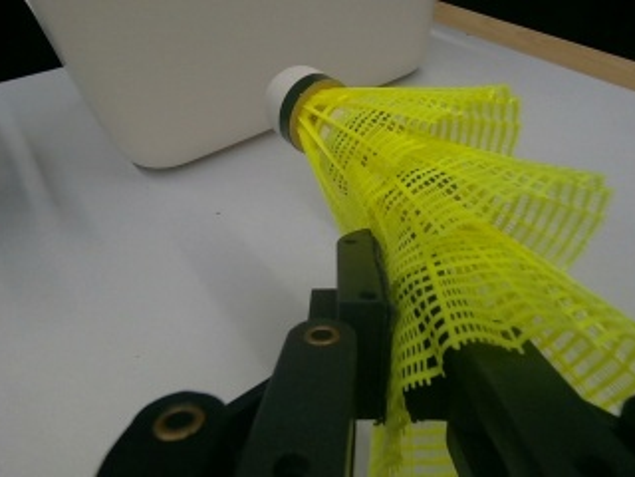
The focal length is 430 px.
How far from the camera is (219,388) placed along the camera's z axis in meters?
0.169

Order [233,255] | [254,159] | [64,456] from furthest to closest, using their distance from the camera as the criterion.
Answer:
1. [254,159]
2. [233,255]
3. [64,456]

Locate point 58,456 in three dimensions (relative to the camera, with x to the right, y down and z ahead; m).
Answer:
(-0.091, 0.077, 0.158)

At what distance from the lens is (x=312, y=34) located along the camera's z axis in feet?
0.853

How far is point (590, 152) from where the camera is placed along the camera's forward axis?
0.829 feet

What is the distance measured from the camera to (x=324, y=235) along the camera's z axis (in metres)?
0.223

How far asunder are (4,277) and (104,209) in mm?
57

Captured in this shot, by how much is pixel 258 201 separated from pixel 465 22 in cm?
34.1

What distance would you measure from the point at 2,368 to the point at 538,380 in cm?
20.7

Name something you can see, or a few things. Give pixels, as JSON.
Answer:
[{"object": "crumpled yellow shuttlecock skirt", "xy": [483, 261]}, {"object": "cork", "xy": [292, 94]}]

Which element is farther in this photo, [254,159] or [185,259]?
[254,159]

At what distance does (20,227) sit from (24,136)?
0.106m

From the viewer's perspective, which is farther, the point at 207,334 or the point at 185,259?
the point at 185,259

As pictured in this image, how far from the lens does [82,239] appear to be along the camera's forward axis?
23.7 centimetres

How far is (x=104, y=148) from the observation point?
0.980 feet

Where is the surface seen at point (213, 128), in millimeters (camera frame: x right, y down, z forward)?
(-62, -66, 263)

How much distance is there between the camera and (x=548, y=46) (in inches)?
15.57

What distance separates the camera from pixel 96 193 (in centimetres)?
26.4
